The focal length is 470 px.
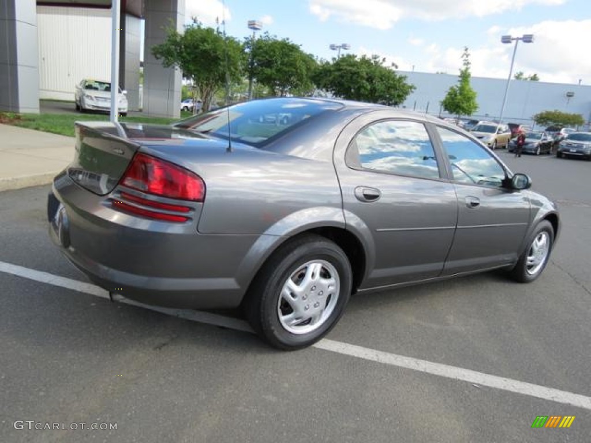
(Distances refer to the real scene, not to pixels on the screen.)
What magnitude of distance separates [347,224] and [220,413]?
1327mm

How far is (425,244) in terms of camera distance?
138 inches

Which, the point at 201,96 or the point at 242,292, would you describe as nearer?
the point at 242,292

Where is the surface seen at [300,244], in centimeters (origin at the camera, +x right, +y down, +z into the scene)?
(3, 14, 284)

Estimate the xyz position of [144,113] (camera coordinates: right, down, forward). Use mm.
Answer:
(-7372, -5286, 23031)

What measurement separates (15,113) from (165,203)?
49.6 feet

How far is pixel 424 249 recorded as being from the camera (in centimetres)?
351

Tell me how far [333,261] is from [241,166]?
0.88m

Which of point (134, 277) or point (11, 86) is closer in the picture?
point (134, 277)

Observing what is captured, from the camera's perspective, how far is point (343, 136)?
121 inches

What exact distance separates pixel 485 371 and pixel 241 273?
5.68 feet

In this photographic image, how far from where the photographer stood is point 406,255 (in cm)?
343

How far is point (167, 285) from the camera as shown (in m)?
2.47

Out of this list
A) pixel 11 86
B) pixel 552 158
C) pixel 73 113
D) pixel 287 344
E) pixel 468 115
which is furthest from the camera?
pixel 468 115

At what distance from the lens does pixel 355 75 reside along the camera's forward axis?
28000 millimetres

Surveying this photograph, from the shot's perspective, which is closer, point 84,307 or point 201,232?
point 201,232

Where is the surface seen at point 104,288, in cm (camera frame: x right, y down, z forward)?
(-105, 37, 258)

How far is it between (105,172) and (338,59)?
28.9 metres

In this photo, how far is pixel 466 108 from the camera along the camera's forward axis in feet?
132

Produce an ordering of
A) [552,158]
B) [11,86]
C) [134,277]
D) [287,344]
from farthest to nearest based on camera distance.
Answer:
[552,158] > [11,86] > [287,344] > [134,277]

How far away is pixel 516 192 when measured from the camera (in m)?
4.25

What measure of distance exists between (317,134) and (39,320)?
2.17 meters

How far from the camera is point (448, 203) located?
355 cm
